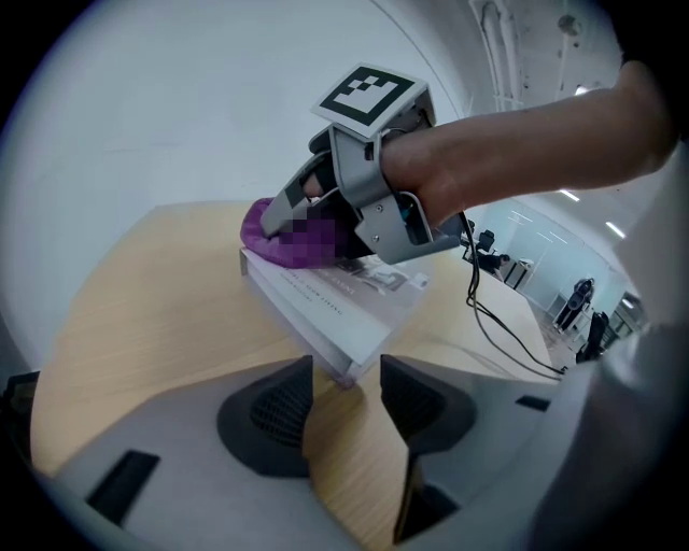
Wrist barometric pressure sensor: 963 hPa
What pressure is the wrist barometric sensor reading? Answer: The wrist barometric pressure sensor reads 963 hPa.
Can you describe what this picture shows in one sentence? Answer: A fisheye view shows a person's arm wearing a grey gripper device with a black-and-white marker, holding a purple cloth-like item against a book on a light wooden table, with another gripper's jaws in the foreground.
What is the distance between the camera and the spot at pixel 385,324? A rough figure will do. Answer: ~0.12 m
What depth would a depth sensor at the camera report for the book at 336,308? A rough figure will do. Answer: ~0.12 m
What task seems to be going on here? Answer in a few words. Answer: Wiping a book with a purple cloth.
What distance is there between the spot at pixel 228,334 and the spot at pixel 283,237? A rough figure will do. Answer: ~0.10 m
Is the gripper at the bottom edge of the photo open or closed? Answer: The gripper's jaws are open, with a gap between them.
